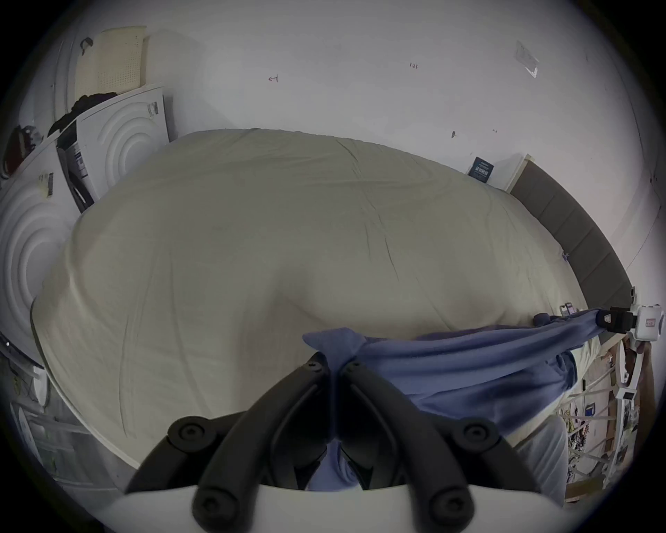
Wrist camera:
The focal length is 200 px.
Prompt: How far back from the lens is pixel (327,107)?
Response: 0.771 metres

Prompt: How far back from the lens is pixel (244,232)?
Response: 0.307 metres

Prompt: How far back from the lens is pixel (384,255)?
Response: 0.326 metres

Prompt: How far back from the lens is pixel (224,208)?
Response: 0.337 metres

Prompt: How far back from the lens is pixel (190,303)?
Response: 0.216 metres

